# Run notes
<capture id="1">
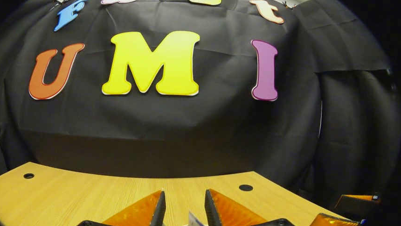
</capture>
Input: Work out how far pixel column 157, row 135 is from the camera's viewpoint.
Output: Maybe 46.6 cm.
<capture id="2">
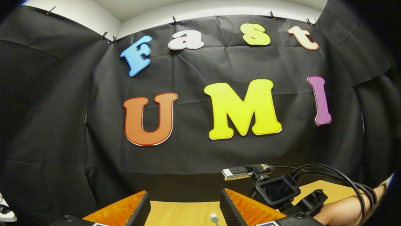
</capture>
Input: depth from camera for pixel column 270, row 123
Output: Estimated at 63.1 cm.
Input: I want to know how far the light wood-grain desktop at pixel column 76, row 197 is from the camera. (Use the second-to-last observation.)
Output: Around 22.7 cm.
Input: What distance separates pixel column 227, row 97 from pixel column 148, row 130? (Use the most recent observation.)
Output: Around 40.4 cm, point to point.
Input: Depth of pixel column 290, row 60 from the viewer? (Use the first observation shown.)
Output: I'd estimate 58.6 cm.
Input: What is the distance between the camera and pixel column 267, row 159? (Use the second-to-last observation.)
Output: Maybe 58.6 cm.
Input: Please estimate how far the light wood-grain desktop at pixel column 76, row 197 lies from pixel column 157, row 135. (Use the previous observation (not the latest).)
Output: That's roughly 34.1 cm.
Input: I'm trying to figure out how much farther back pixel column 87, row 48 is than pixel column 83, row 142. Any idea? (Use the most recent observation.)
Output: 9.3 cm more distance.
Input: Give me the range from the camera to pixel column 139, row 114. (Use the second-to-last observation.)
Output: 45.6 cm or so.
